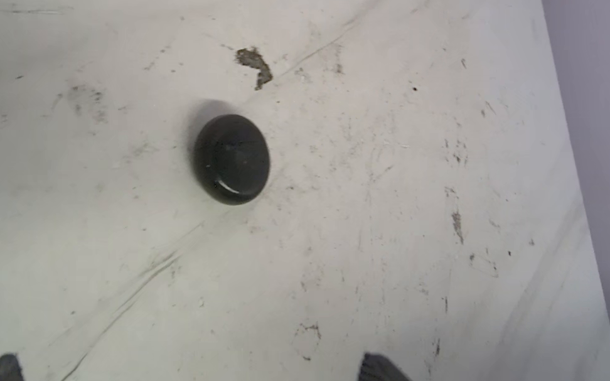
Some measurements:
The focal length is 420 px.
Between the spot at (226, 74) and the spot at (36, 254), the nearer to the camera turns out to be the spot at (36, 254).
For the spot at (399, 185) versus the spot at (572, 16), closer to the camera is the spot at (399, 185).
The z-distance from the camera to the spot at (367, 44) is 37.8 centimeters.
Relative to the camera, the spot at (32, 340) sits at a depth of 16.9 centimeters.
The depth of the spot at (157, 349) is 21.2 centimeters.
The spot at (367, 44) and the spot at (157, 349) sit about 28.5 centimeters from each other.
